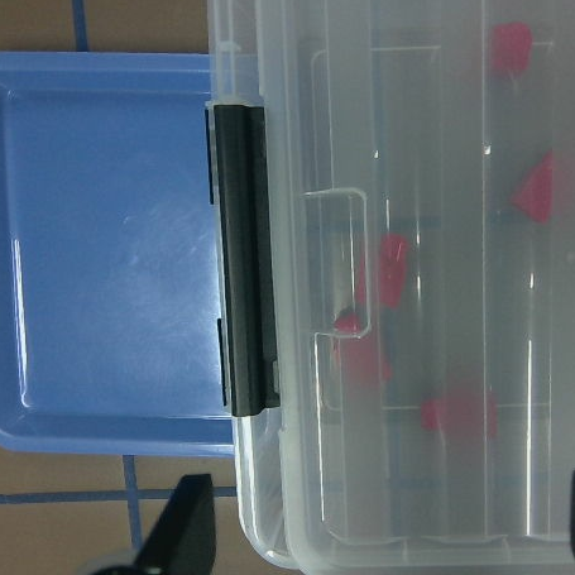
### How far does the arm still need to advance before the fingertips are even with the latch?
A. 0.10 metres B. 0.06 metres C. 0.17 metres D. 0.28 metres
C. 0.17 metres

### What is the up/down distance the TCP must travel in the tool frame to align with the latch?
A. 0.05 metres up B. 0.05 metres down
A. 0.05 metres up

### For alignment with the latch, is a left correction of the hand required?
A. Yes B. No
A. Yes

